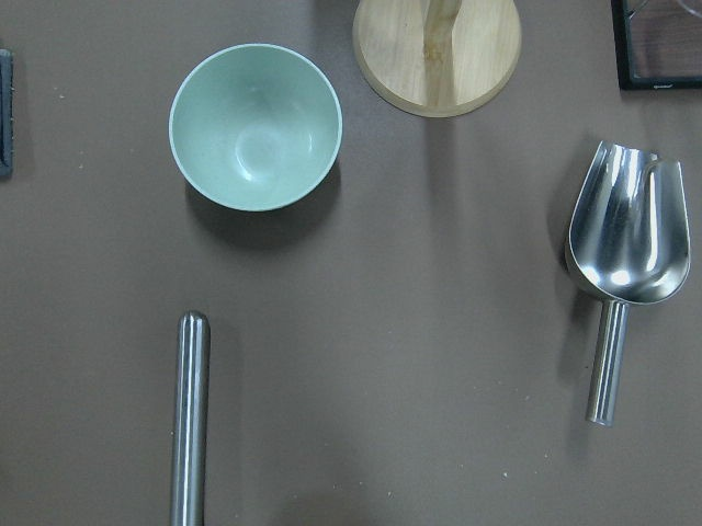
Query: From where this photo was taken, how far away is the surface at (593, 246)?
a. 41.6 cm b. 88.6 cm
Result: a
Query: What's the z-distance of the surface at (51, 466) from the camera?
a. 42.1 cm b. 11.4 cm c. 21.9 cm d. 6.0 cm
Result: a
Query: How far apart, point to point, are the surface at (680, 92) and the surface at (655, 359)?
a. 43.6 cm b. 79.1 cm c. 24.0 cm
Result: c
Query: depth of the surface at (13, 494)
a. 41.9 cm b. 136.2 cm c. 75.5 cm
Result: a
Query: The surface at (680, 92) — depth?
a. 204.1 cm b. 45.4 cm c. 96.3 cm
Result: b
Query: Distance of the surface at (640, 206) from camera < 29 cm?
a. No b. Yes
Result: a
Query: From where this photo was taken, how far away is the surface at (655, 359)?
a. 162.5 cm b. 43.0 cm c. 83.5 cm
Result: b
